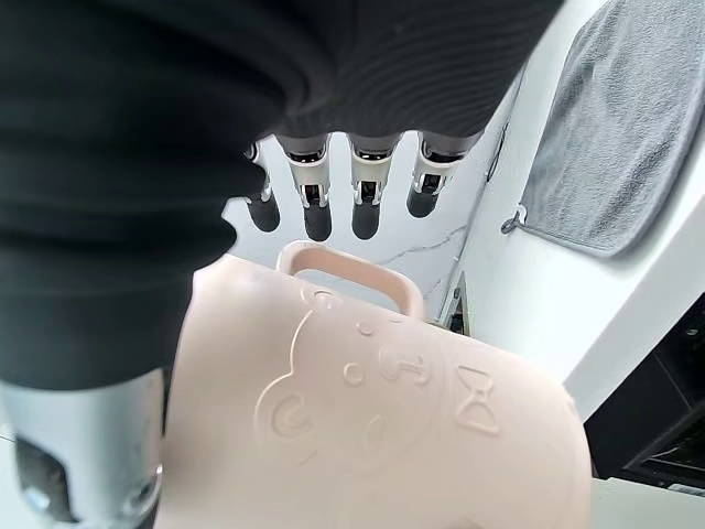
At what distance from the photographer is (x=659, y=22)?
22.6 cm

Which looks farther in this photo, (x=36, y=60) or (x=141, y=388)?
(x=141, y=388)

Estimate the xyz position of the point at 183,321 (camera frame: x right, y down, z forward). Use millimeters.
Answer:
(-30, 8, 67)

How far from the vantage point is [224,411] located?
103 millimetres

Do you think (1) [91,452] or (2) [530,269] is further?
(2) [530,269]

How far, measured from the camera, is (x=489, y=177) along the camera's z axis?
64.8cm

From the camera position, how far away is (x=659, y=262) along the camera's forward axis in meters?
0.204

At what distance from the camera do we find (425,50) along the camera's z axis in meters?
0.064

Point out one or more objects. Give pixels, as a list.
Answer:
- handle (347, 266)

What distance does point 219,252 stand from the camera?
0.068m

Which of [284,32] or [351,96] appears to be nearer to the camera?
[284,32]

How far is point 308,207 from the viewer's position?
0.658ft

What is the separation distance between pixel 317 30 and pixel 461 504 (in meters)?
0.114

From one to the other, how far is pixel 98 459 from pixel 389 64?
9.0 centimetres

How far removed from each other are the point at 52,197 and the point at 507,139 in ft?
2.204

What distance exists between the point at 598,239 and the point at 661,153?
2.56 inches

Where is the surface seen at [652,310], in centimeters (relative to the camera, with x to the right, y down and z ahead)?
(20.0, 1.7, 21.8)

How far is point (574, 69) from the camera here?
355 millimetres
